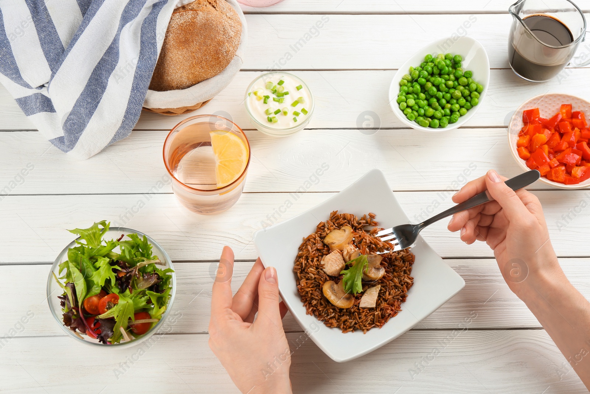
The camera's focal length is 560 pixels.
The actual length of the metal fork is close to 20.7 cm.
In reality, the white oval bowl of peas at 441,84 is 11.2 cm wide.
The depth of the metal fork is 64.8 cm.
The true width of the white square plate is 21.0 cm.
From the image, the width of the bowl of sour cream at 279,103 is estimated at 8.2 cm.
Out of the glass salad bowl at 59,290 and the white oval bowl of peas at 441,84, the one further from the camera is the white oval bowl of peas.
